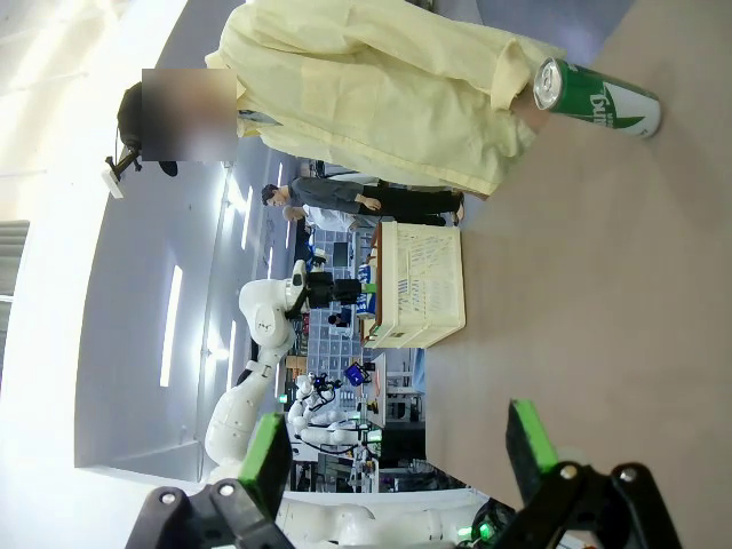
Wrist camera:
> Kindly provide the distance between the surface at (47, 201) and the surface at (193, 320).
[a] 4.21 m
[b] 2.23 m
b
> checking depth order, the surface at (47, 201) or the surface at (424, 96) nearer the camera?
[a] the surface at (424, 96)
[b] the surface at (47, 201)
a
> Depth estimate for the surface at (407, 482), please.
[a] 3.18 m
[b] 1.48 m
a
